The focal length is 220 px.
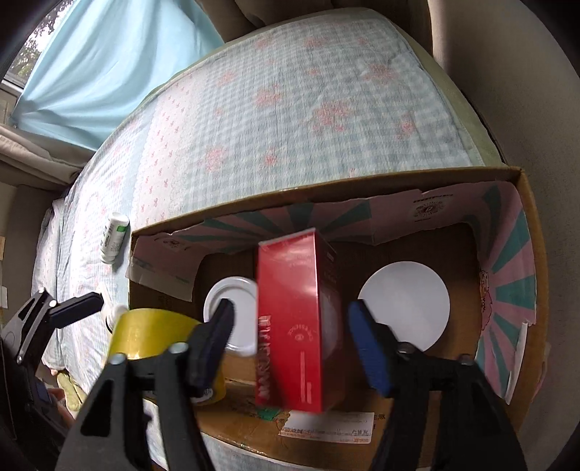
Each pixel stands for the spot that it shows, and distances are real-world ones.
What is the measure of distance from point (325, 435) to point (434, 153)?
266 mm

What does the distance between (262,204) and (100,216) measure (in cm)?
60.8

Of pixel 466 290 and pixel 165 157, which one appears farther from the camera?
pixel 165 157

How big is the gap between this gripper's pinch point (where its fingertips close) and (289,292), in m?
0.011

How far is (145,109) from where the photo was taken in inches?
17.58

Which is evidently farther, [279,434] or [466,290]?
[466,290]

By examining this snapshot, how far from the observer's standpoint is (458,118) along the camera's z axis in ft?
0.546

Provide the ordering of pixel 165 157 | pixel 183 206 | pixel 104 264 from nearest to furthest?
pixel 183 206 < pixel 165 157 < pixel 104 264

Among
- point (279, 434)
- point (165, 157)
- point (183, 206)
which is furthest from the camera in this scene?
point (165, 157)

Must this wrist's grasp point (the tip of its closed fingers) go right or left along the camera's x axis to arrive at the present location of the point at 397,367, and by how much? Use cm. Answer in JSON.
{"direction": "right", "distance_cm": 3.6}

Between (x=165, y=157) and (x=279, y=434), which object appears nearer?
(x=279, y=434)

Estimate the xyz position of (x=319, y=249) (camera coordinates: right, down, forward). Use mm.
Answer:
(19, 1, 143)

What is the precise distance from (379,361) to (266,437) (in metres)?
0.116

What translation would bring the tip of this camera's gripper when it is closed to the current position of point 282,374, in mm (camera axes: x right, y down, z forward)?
(-5, 32, -23)

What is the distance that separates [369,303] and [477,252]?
0.109m

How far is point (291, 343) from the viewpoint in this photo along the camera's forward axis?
0.371ft

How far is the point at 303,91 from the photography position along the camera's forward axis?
25.0cm

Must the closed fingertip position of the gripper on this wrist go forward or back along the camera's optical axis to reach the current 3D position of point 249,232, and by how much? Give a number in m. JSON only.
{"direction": "forward", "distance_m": 0.046}

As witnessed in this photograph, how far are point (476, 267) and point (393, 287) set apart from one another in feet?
0.296

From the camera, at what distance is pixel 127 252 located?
1.172 ft

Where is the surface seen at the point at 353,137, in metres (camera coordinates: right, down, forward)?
(0.069, -0.119, 0.214)

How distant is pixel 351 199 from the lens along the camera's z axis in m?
0.112

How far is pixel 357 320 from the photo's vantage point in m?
0.101

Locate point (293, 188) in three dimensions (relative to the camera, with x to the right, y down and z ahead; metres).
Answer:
(0.002, -0.031, 0.115)

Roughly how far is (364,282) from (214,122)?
1.074 feet

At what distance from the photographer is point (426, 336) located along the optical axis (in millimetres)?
122

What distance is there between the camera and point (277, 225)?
0.159m
